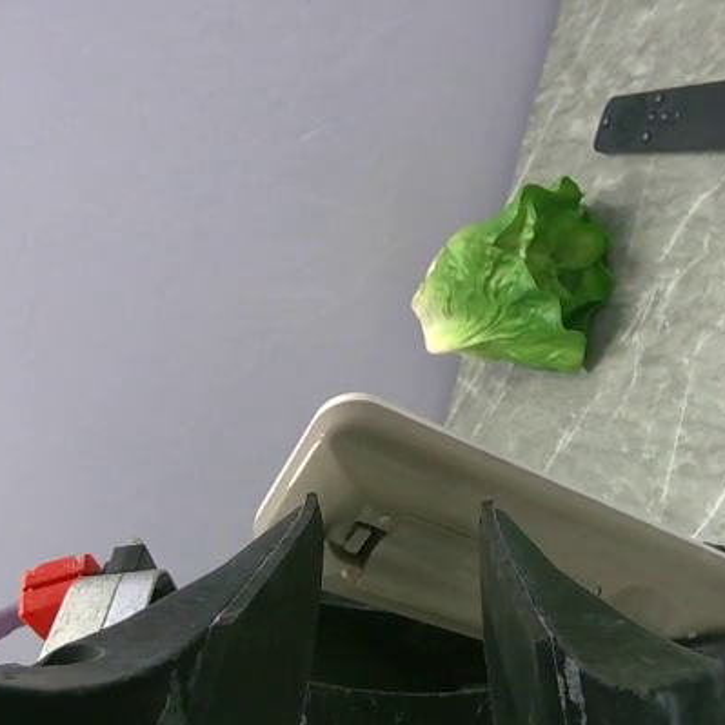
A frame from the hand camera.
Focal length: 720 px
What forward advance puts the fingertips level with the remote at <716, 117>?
Close to 0.318 metres.

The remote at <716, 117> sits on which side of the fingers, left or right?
Confirmed: right.

